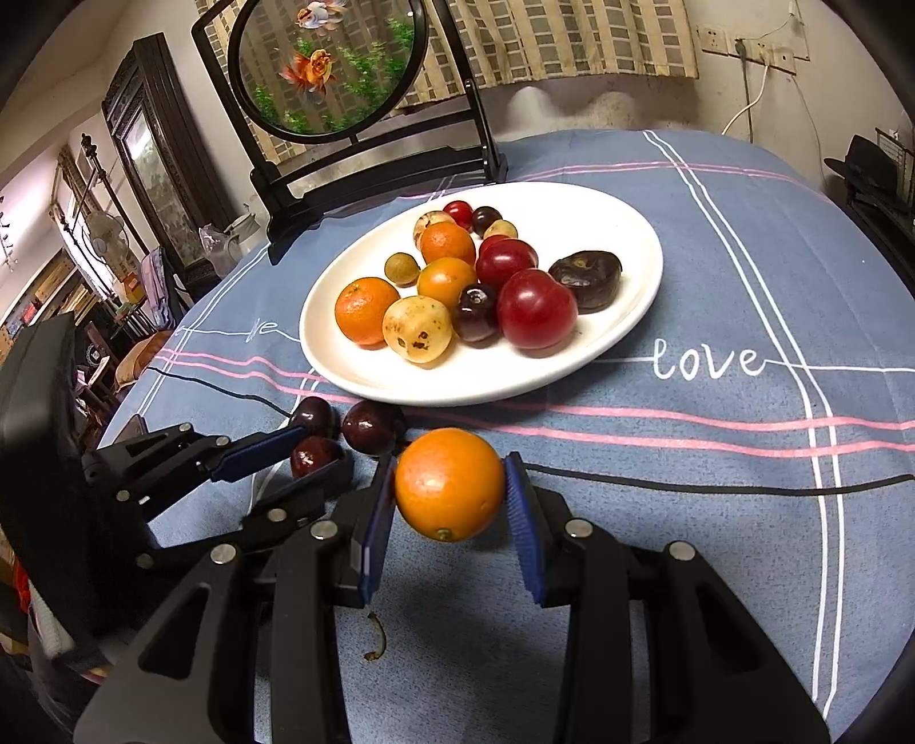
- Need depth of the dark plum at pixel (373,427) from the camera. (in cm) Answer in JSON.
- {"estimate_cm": 16.9}
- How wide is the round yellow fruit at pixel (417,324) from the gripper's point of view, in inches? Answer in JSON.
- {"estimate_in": 1.5}
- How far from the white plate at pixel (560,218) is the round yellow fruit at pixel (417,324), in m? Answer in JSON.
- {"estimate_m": 0.169}
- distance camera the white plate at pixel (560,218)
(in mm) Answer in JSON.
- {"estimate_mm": 263}
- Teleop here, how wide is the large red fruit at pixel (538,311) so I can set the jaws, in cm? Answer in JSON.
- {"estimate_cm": 4.1}
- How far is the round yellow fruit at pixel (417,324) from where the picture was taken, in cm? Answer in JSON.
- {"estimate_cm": 18.4}
